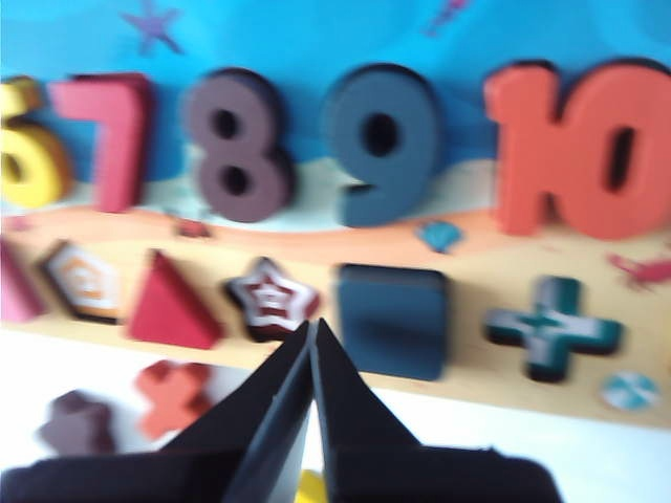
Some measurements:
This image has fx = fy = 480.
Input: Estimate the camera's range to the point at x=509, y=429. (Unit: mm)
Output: 158 millimeters
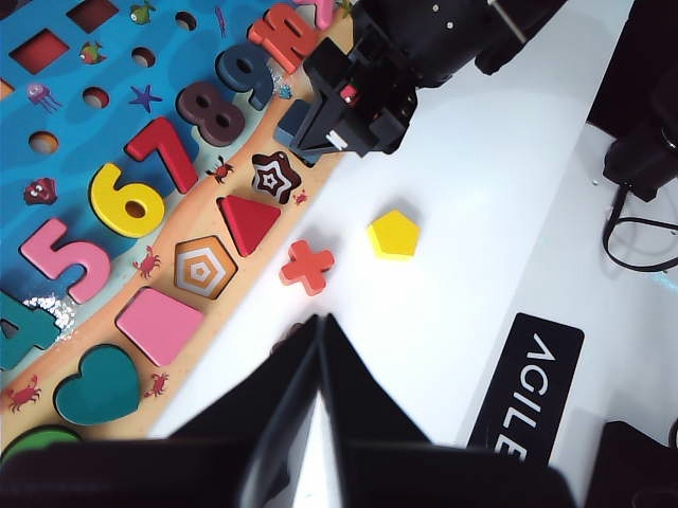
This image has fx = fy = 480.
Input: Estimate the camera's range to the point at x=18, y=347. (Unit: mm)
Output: 241 millimeters
